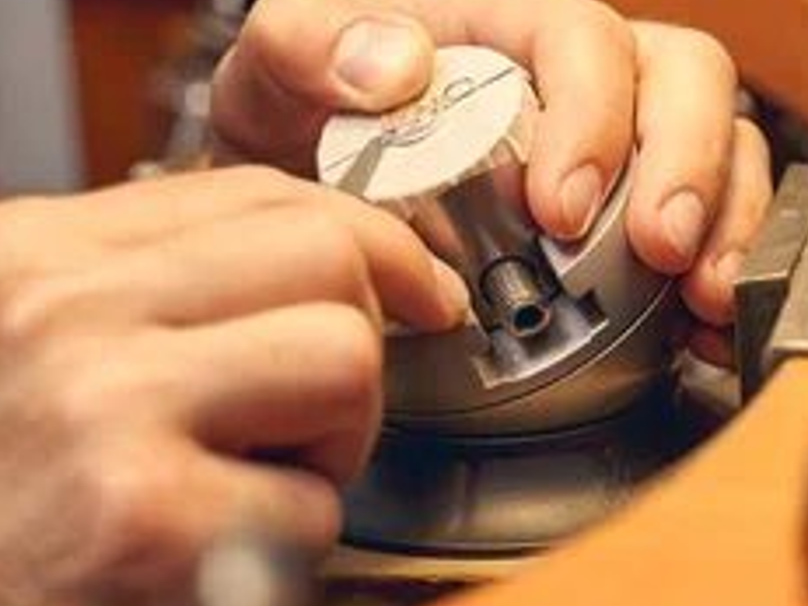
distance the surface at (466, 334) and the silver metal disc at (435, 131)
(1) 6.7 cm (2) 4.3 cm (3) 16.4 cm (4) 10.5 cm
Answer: 2
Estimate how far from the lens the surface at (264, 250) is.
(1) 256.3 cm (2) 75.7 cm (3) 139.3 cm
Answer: 2
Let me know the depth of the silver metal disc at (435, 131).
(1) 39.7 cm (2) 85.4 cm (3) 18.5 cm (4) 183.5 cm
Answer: 2
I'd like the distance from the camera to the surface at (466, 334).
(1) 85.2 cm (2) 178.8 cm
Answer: 1
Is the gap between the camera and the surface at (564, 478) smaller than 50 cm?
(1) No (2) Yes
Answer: 1
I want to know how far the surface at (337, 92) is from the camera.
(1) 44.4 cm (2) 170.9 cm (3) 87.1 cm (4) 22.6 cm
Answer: 3
